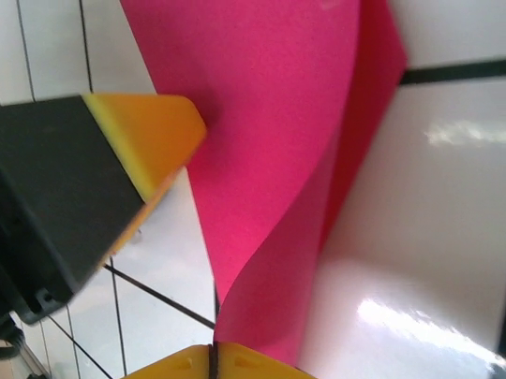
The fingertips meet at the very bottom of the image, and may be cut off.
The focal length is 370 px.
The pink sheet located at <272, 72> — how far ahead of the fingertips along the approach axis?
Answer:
0.053 m.
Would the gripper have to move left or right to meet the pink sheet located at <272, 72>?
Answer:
Right.
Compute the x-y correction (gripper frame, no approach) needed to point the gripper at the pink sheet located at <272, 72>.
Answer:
0.018 m right / 0.065 m up.
